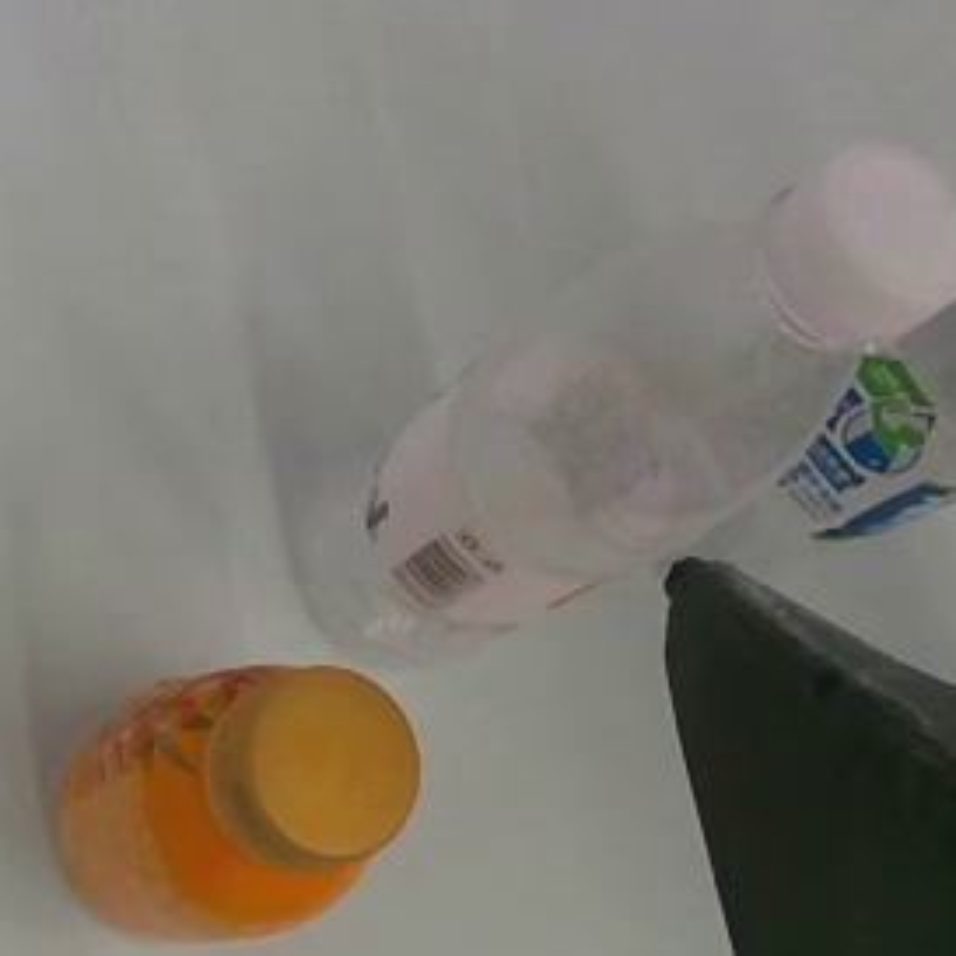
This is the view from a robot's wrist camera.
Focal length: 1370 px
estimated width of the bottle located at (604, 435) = 5.8 cm
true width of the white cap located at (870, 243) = 3.6 cm
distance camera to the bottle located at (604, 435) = 28.9 cm
